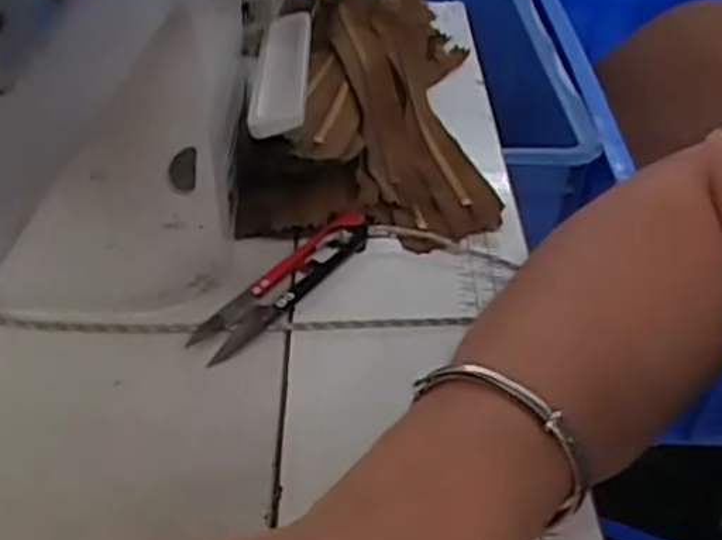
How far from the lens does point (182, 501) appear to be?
0.295 meters

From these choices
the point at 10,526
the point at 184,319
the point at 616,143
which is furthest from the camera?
the point at 616,143

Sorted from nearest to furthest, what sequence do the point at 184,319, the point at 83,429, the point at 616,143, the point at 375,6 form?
the point at 83,429, the point at 184,319, the point at 375,6, the point at 616,143

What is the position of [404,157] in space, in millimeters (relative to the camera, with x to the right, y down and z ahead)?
(23, -59, 448)

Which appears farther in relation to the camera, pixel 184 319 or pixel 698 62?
pixel 698 62

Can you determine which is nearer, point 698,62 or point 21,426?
point 21,426

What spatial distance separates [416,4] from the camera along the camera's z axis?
542 millimetres

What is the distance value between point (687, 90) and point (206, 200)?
60.6cm

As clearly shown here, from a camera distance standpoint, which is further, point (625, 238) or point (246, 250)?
point (246, 250)

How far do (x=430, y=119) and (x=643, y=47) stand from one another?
1.303ft

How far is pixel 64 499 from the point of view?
297mm

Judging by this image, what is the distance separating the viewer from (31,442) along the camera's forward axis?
12.38 inches

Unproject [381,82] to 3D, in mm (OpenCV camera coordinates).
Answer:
(11, -104, 473)

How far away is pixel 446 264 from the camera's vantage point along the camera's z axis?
1.314ft

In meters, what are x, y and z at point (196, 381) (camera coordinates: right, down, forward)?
(-0.064, 0.044, 0.337)

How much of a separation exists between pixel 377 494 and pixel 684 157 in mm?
202

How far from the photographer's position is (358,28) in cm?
50.8

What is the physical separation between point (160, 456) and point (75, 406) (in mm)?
43

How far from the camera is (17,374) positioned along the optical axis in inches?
13.33

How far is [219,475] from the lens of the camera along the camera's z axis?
11.93 inches

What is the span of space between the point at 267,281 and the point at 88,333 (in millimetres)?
78

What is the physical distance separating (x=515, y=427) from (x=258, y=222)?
0.648ft

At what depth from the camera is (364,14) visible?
52.1cm
